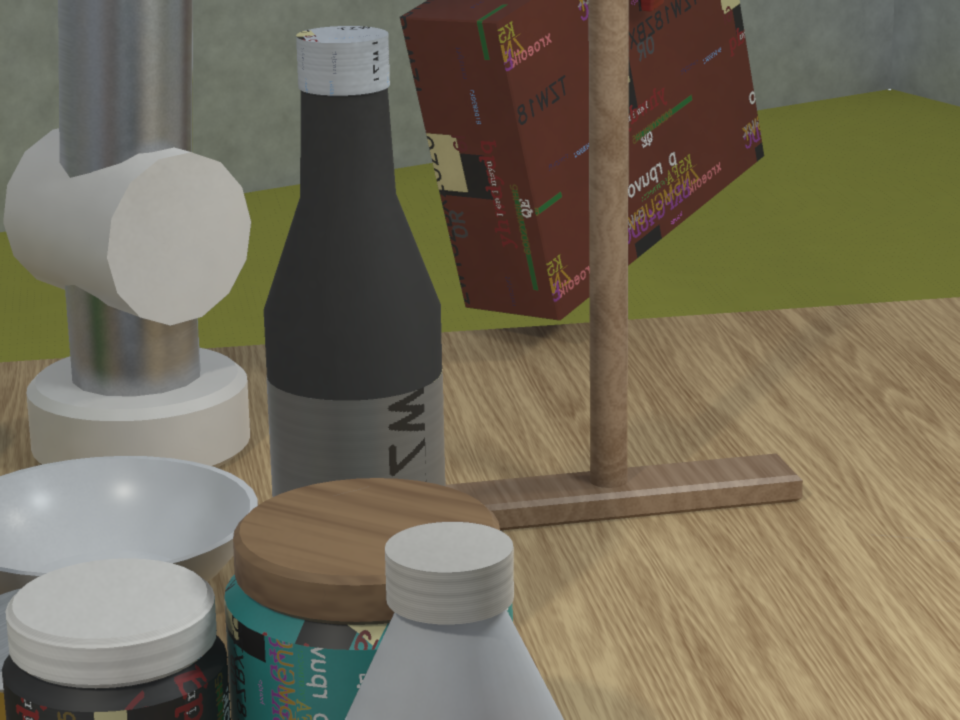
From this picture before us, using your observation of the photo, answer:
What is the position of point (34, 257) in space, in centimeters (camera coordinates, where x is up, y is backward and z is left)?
(4.5, -102.6, 19.5)

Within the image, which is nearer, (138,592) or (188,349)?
(138,592)

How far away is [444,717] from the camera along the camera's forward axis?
21.24 inches

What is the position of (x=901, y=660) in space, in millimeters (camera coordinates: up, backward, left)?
(-108, -843, -151)

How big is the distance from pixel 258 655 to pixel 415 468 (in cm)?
14.1

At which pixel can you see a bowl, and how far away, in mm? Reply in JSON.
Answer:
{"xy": [118, 515], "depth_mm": 950}

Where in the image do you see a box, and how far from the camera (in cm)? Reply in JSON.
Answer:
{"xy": [536, 134], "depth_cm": 112.9}

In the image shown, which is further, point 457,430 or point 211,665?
point 457,430

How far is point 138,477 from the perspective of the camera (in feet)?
3.13

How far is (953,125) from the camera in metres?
5.11

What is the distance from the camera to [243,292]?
401.4cm

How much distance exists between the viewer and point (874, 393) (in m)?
1.11

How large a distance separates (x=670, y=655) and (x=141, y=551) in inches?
8.86

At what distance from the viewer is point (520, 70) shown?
1.11m

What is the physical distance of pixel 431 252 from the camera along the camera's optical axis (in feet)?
13.88

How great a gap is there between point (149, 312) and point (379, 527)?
0.34m

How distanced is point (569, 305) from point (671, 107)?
128 millimetres

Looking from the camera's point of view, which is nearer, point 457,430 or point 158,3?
point 158,3

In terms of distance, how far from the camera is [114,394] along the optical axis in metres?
1.02
